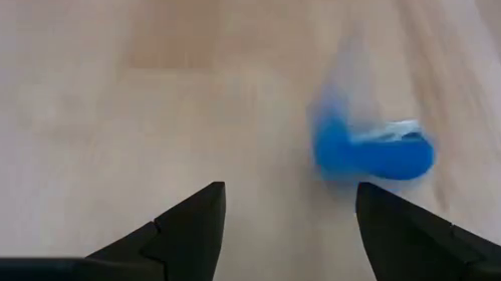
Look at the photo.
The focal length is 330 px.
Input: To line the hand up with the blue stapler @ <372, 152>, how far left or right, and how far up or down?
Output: 3.3 cm to the right / 0.9 cm up.
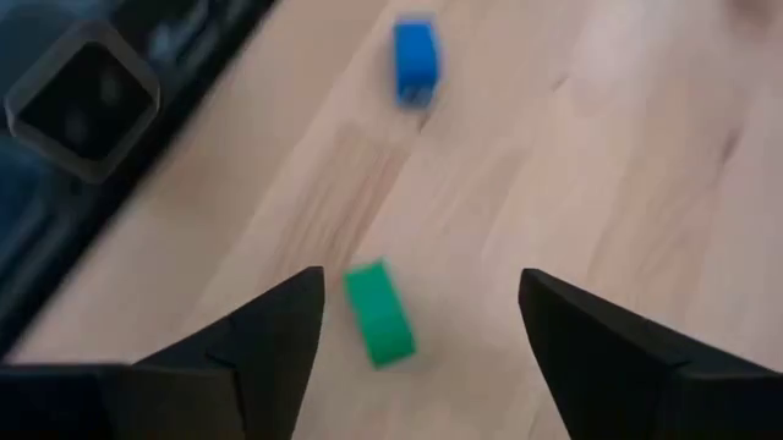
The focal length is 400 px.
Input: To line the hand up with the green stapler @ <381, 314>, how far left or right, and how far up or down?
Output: 1.4 cm to the left / 2.6 cm down.
